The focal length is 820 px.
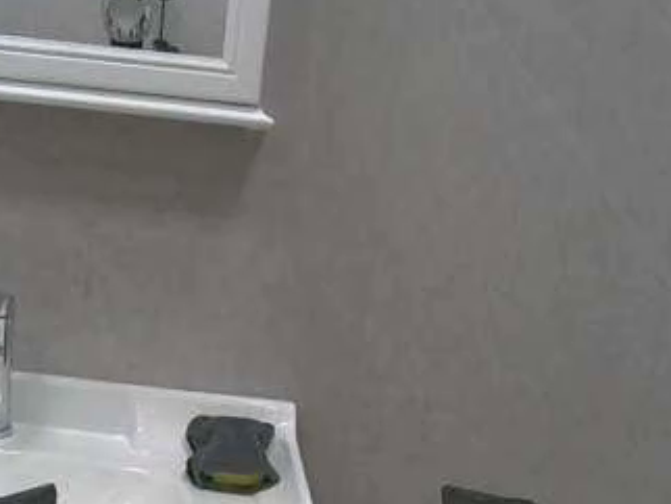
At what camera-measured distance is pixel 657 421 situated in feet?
3.759

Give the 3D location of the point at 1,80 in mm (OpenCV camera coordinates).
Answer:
(-384, -200, 907)

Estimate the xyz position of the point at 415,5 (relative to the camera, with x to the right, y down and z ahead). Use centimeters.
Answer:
(9.3, -29.9, 103.8)

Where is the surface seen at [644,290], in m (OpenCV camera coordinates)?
(0.393, 0.052, 1.119)

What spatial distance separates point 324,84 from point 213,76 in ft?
0.567

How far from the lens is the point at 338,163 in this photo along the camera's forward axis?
1056 millimetres

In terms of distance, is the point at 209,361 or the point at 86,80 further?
the point at 209,361

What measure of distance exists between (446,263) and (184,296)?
34.3 centimetres

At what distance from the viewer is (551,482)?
1.146 meters

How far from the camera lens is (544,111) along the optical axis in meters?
1.072

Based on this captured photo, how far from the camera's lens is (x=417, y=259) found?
3.558ft

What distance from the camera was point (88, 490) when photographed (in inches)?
37.26

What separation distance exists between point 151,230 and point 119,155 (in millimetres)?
104

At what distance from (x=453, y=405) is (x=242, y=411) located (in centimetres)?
28.3

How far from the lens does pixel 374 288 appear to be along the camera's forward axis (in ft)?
3.559

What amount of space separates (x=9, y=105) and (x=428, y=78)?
1.728 ft

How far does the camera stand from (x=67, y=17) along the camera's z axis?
94.9 cm

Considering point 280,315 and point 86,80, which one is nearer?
point 86,80

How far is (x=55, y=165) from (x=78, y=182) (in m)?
0.036

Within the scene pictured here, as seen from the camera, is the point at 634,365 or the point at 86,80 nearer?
the point at 86,80

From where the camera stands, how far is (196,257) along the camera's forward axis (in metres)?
1.055
